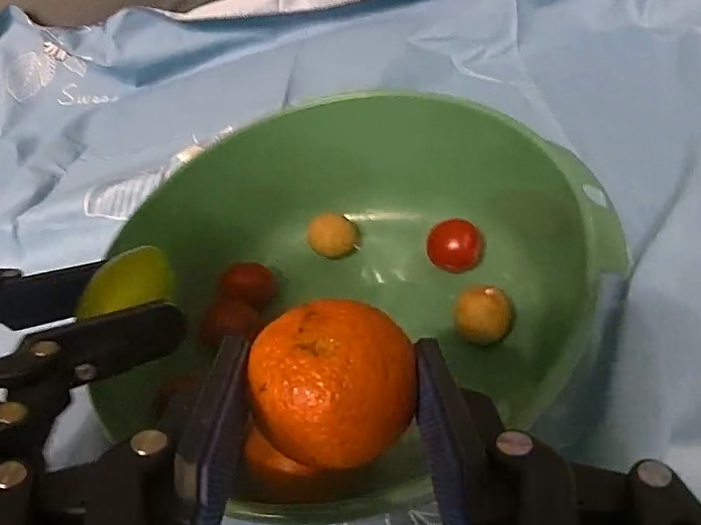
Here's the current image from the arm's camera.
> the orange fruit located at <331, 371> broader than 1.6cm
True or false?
true
